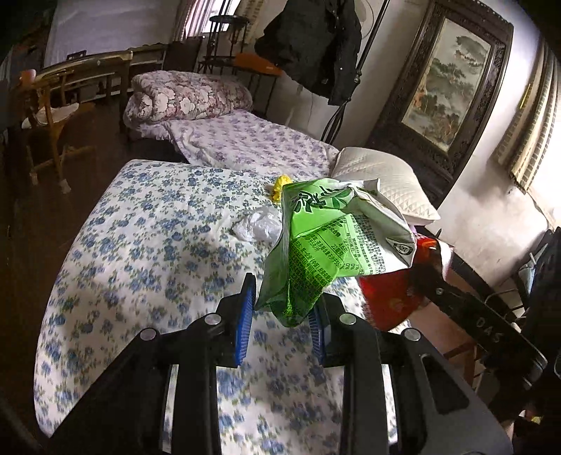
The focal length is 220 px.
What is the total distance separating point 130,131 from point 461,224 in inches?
102.63

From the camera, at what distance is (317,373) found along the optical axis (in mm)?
185

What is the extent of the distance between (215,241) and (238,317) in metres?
0.211

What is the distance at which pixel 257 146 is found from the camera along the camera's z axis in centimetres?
102.9

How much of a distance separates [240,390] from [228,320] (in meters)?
0.140

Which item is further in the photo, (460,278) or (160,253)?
(460,278)

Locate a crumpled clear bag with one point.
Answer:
(256, 224)

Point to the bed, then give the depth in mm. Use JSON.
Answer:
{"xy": [147, 245], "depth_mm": 238}

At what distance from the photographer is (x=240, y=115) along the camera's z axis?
1313 millimetres

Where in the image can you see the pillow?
(382,182)

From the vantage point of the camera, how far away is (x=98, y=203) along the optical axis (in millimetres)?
250

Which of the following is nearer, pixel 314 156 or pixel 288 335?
pixel 288 335

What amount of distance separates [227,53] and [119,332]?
2282 mm

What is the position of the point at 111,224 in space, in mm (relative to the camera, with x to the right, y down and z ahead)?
(-240, 1, 236)

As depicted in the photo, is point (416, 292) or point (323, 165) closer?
point (416, 292)

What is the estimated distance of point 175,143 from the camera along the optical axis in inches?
33.61

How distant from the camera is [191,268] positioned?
23.8cm

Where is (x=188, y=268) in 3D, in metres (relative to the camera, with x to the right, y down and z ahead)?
(-0.110, 0.052, 0.237)

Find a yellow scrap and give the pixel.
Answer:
(278, 187)

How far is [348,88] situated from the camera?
1030 mm

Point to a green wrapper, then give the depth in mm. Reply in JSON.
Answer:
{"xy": [326, 252], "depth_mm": 90}

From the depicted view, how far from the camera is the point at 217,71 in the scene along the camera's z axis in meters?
1.564
